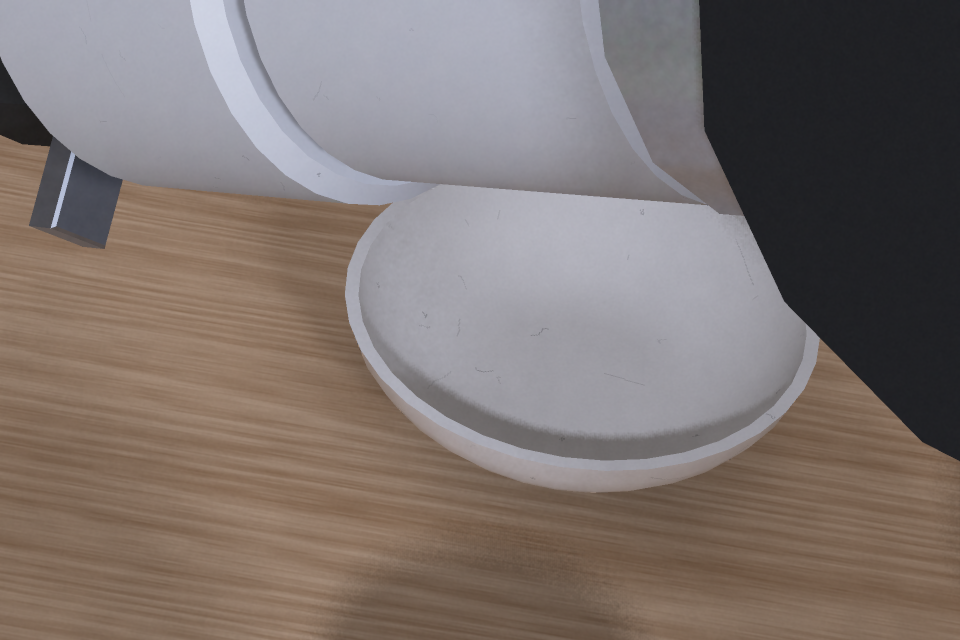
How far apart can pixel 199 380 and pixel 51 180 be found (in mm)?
186

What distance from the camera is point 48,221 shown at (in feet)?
1.187

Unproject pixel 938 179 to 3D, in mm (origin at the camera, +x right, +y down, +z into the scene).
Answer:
(46, -14, 241)

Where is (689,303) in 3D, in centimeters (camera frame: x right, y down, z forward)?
(4.9, -0.4, 56.8)

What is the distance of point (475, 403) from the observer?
54.3 cm

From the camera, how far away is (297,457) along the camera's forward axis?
1.741 feet

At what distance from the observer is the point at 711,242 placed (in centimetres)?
56.8

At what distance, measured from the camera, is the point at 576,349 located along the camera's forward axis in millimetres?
559

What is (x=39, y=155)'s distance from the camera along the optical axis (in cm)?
60.2

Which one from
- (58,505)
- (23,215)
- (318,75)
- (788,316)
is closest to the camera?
(318,75)

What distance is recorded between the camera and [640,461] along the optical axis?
1.638 feet

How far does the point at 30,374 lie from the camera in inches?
21.37

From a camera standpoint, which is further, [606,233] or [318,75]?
[606,233]

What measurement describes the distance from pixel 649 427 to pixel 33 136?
197 mm

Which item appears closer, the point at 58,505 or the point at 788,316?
the point at 58,505

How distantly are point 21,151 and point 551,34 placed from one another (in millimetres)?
341

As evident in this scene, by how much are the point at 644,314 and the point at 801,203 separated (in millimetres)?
317

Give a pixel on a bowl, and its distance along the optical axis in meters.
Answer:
(576,333), 0.564 meters
